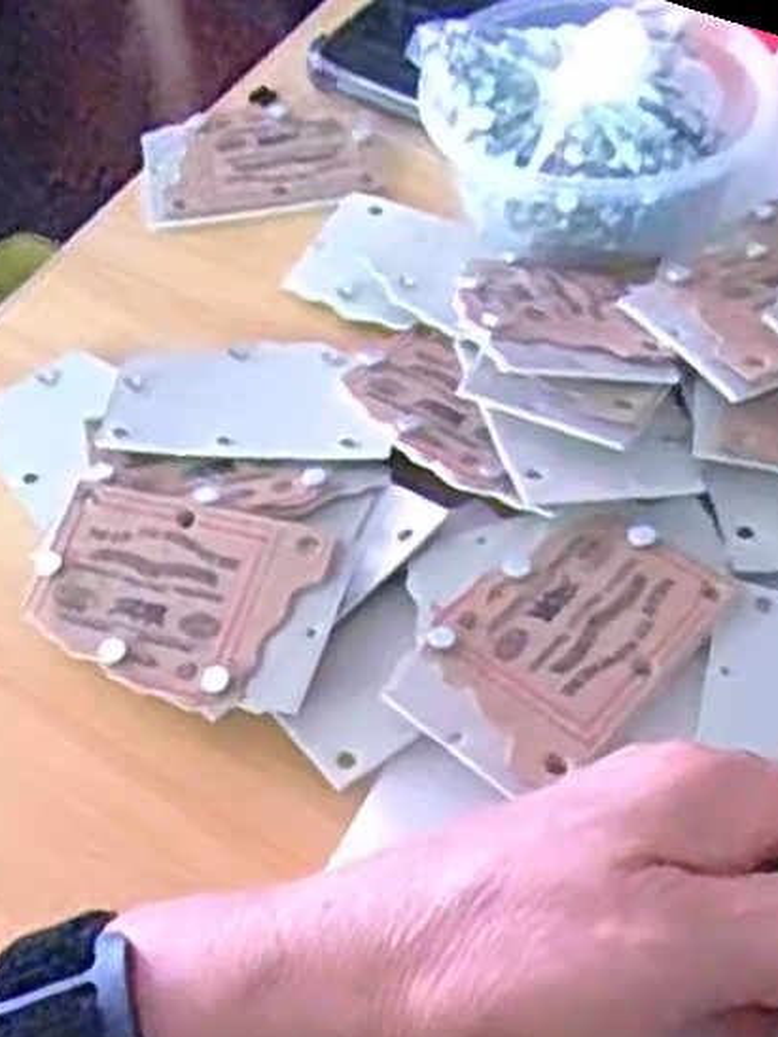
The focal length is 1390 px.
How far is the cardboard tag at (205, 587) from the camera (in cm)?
37.4
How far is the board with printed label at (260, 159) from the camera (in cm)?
50.7
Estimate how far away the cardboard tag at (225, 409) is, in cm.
42.0
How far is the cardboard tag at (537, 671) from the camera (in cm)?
35.4
